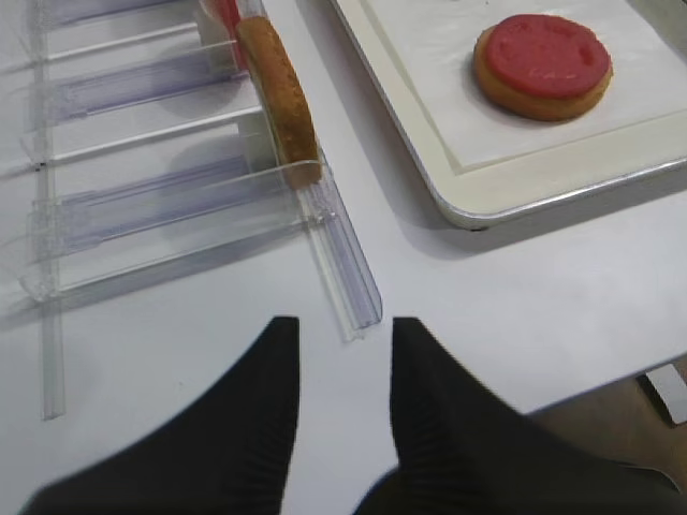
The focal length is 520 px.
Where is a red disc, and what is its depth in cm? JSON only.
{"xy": [547, 56], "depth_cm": 37.0}
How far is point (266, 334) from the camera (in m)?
0.104
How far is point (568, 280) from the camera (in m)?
0.308
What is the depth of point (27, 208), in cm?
34.1
